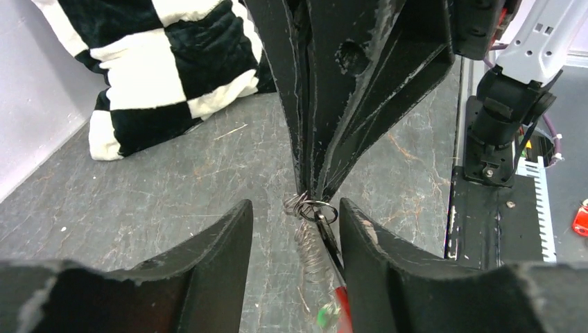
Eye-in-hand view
Operator: In this picture, how far from the camera is pixel x=207, y=294?
[A] 13 cm [B] 4 cm [C] 25 cm [D] 7 cm
Robot: [D] 7 cm
Operator: Report the depth value at pixel x=559, y=254.
[A] 8 cm [B] 4 cm [C] 18 cm [D] 38 cm
Robot: [D] 38 cm
Operator: Pick the nearer of pixel x=539, y=42 and pixel x=134, y=23.
[A] pixel x=134, y=23 [B] pixel x=539, y=42
Robot: [B] pixel x=539, y=42
Operator: I'd like the distance from the camera to pixel x=178, y=82.
[A] 49 cm [B] 128 cm [C] 30 cm [D] 79 cm
Robot: [A] 49 cm
Operator: Judging from the image, how far is pixel x=73, y=199 from pixel x=559, y=254?
[A] 73 cm [B] 37 cm
Robot: [A] 73 cm
Operator: What's the camera depth reading for pixel x=73, y=199?
[A] 50 cm [B] 93 cm [C] 173 cm [D] 322 cm
Robot: [A] 50 cm
